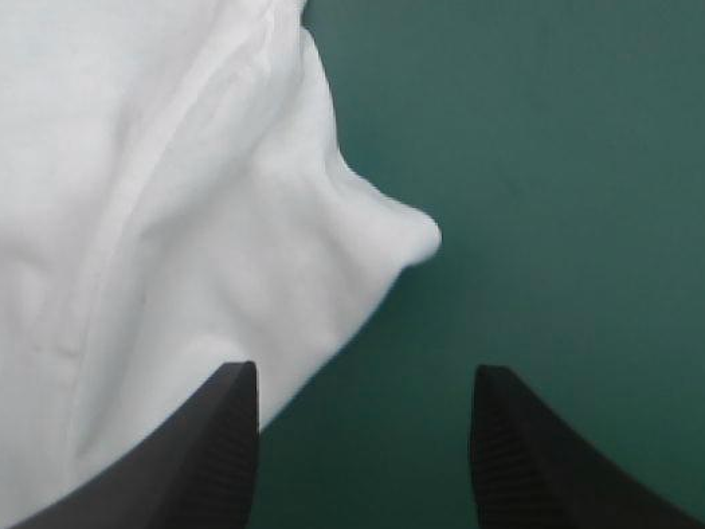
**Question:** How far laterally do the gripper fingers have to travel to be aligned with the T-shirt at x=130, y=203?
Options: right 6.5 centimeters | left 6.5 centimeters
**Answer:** left 6.5 centimeters

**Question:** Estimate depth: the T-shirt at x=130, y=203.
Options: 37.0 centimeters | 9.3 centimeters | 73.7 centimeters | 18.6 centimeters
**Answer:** 18.6 centimeters

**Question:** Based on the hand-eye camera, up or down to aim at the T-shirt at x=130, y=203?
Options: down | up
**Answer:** up

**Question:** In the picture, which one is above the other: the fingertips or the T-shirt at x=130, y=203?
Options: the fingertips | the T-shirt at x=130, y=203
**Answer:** the T-shirt at x=130, y=203

